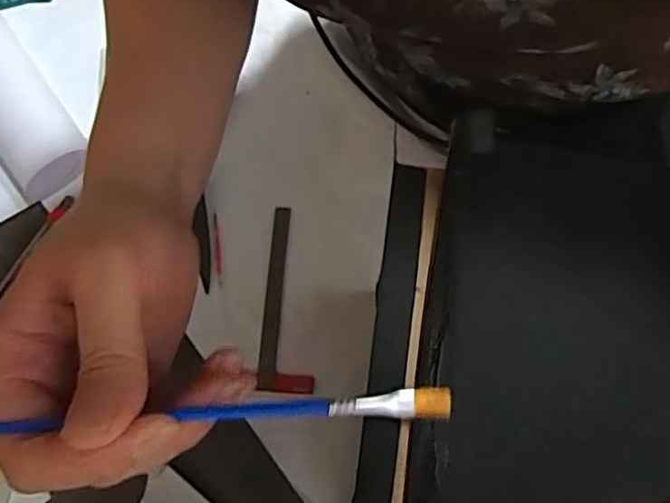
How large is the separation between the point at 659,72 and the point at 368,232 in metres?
0.31

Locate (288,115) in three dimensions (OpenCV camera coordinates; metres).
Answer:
(-0.046, -0.136, 0.634)

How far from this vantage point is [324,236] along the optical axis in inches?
24.33

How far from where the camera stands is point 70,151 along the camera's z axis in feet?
2.01

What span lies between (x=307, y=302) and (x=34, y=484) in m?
0.41

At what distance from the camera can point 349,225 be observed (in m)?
0.62

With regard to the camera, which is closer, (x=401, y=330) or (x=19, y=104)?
(x=401, y=330)

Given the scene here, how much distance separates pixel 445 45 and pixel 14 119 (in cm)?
48.8

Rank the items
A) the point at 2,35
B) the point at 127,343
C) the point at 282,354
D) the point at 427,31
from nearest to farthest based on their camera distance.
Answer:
the point at 127,343
the point at 427,31
the point at 282,354
the point at 2,35

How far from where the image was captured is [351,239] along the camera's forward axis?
0.62m

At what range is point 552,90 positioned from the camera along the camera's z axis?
1.286 feet

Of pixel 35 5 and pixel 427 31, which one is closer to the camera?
pixel 427 31

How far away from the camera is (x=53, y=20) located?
67.2 centimetres

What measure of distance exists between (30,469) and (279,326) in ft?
1.32

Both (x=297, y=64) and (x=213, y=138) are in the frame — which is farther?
(x=297, y=64)

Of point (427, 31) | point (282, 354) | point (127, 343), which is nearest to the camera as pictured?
point (127, 343)

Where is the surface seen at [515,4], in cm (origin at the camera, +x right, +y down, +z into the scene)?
(7.7, -10.5, 26.5)

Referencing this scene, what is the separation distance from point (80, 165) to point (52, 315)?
445 mm

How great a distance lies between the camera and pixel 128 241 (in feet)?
0.71

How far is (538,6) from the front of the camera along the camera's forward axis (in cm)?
26.2

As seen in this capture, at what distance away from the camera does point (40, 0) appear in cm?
68.7

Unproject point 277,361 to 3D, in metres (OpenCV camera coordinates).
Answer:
(-0.051, 0.097, 0.583)

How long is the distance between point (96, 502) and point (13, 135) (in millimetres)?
346
